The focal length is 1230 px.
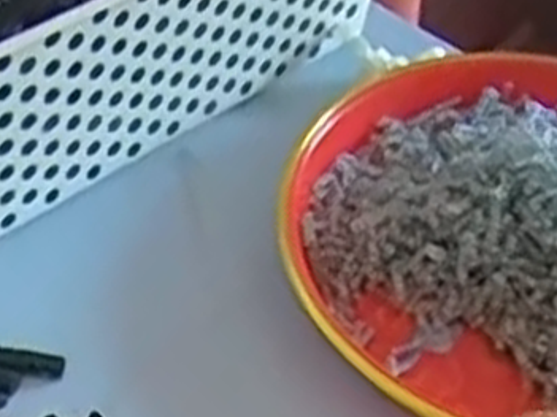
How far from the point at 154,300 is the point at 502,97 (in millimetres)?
200

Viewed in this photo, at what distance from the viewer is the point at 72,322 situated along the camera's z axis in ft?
1.609

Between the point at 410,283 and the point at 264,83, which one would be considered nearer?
the point at 410,283

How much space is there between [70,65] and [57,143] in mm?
41

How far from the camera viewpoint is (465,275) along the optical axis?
0.501m

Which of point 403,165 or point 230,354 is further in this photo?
point 403,165

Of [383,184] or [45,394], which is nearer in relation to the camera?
[45,394]

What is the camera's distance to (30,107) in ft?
1.545

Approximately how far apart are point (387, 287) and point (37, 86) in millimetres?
163

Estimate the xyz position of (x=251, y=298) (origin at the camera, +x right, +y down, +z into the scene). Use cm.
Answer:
(-1.1, 3.6, 50.1)

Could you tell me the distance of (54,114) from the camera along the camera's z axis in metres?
0.487

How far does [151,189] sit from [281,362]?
116mm

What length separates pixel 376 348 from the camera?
494 millimetres

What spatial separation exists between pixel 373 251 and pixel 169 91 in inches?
4.47

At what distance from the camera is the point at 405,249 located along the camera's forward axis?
0.512 metres

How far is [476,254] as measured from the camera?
0.502 metres

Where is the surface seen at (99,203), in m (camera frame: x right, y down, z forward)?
(-0.078, -0.002, 0.533)

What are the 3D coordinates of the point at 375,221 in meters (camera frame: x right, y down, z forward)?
(0.041, 0.005, 0.520)

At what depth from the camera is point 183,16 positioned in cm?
50.6

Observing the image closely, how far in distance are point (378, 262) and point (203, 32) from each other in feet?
0.405

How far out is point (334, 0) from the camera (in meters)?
0.585
